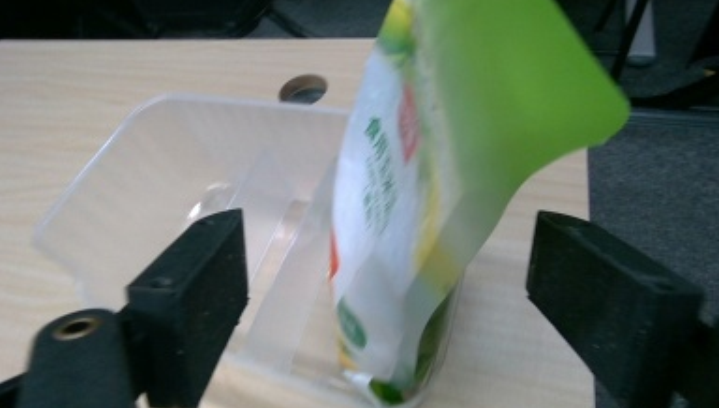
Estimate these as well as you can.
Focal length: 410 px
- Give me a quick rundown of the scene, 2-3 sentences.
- A green and white package with some yellow on it stands upright in a clear plastic container on a light wood-grain table. Black gripper fingers show on the left and right sides of the view. Dark grey carpet is visible beyond the table.
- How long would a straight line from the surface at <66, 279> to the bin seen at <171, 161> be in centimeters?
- 13.3 cm
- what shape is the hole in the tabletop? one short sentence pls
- The hole in the tabletop is round.
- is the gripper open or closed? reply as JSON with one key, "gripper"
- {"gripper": "open"}
